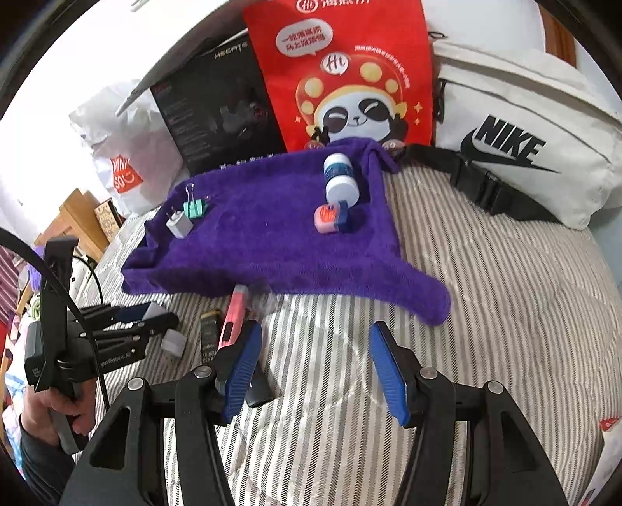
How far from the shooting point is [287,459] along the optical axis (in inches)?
4.94

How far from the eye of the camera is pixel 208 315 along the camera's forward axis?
207 millimetres

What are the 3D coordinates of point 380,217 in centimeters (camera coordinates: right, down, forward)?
(5.7, -4.1, 20.4)

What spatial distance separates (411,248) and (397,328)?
8.4cm

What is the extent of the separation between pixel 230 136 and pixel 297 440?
41.9 cm

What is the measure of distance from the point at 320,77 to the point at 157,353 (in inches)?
15.25

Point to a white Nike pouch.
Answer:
(517, 129)

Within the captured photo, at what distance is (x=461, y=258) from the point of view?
19.7 cm

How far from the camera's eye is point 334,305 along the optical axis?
19.7 cm

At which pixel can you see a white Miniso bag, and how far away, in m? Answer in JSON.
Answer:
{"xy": [124, 156], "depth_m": 0.286}

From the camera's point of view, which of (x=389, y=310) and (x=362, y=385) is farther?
(x=389, y=310)

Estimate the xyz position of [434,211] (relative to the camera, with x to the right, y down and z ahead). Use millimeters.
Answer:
(134, -60, 242)

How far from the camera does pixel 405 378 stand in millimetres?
72

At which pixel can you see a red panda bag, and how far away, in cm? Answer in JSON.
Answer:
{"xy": [350, 78], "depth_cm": 24.0}

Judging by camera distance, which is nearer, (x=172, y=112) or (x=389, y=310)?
(x=389, y=310)

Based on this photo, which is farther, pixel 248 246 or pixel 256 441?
pixel 248 246

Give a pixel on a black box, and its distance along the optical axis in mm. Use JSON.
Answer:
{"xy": [217, 117], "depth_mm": 315}

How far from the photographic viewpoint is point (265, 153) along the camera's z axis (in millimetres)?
369

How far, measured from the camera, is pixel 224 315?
8.46 inches

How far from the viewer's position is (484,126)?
204mm

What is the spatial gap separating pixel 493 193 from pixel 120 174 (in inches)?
23.05
